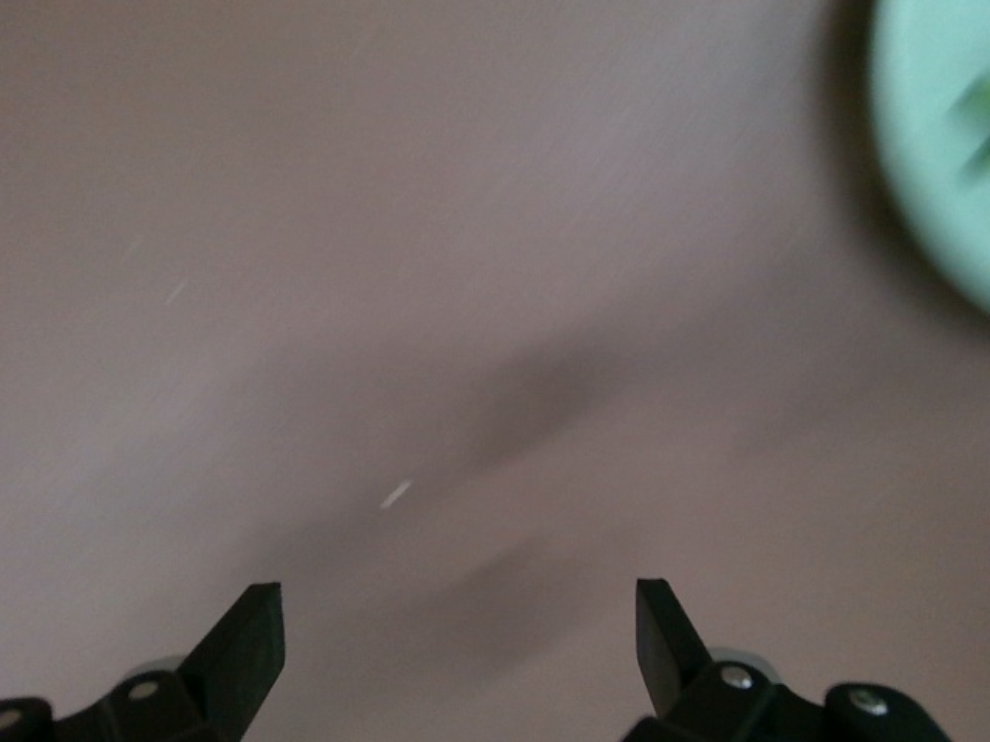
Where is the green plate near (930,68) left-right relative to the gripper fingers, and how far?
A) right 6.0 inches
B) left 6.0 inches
A

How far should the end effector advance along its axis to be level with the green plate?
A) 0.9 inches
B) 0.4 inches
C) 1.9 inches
C

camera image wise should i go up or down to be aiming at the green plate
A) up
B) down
A

